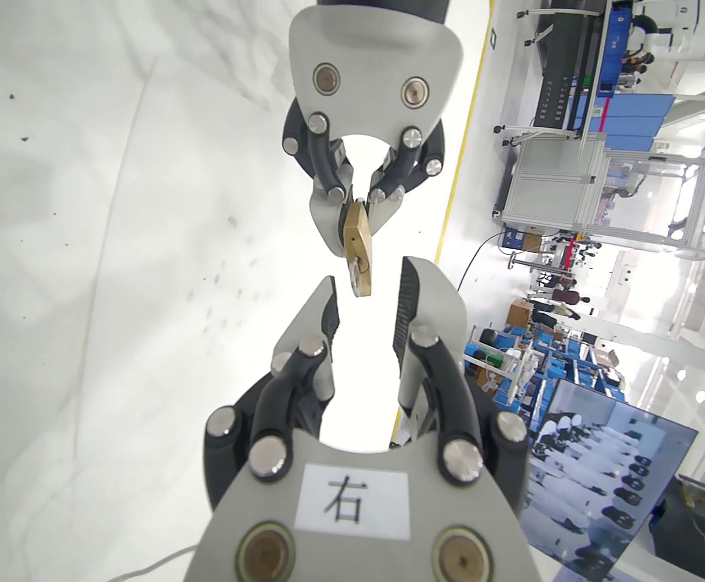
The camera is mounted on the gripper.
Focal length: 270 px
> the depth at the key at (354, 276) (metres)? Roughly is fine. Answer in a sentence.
The distance from the camera to the key at (354, 276) is 0.15 metres.
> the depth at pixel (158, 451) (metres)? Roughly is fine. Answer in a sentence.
The distance from the camera to pixel (158, 451) is 0.22 metres.
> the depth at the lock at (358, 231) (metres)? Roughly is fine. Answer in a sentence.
The distance from the camera to the lock at (358, 231) is 0.14 metres.
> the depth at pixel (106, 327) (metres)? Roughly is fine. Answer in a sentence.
The distance from the camera to pixel (106, 327) is 0.17 metres.
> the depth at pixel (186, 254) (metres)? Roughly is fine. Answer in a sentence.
The distance from the camera to pixel (186, 254) is 0.20 metres.
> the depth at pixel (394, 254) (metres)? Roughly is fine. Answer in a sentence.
The distance from the camera to pixel (394, 254) is 0.41 metres.
